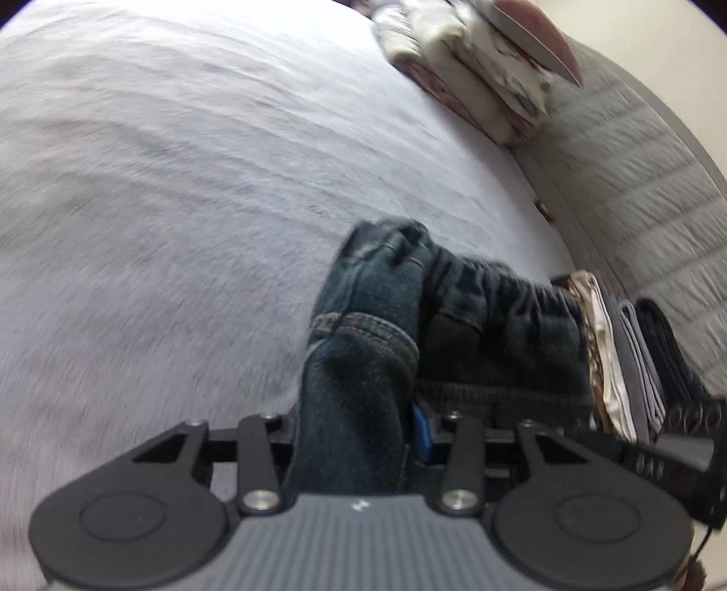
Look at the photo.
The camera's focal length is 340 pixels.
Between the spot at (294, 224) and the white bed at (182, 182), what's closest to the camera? The white bed at (182, 182) is closer to the camera.
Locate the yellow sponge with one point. No yellow sponge in view, so I can't say.
